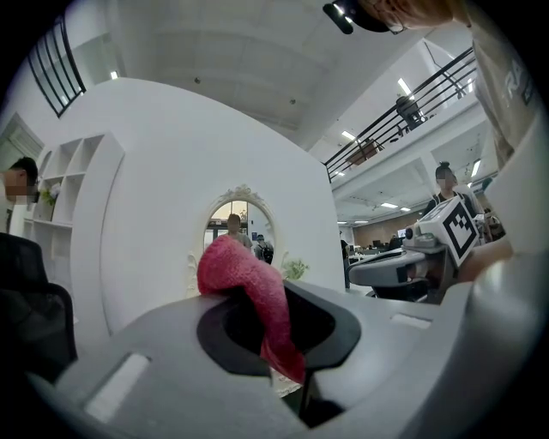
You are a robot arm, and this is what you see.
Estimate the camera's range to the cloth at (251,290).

about 77 mm

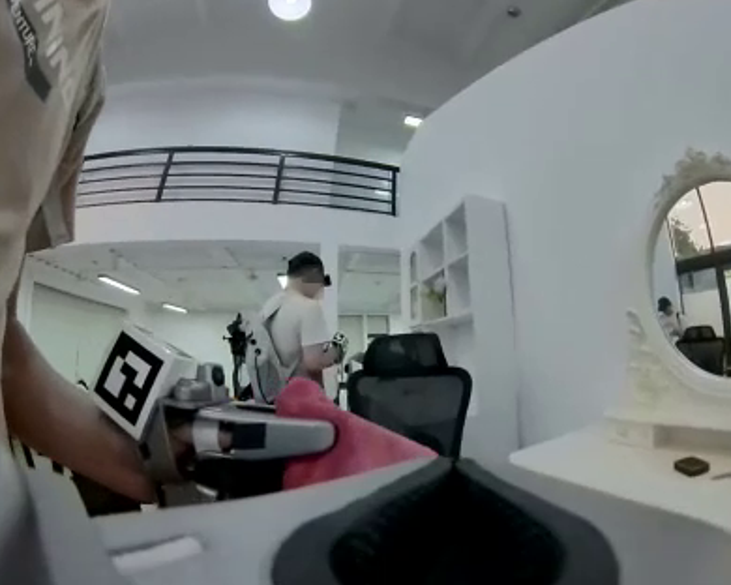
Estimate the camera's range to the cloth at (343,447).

about 216 mm

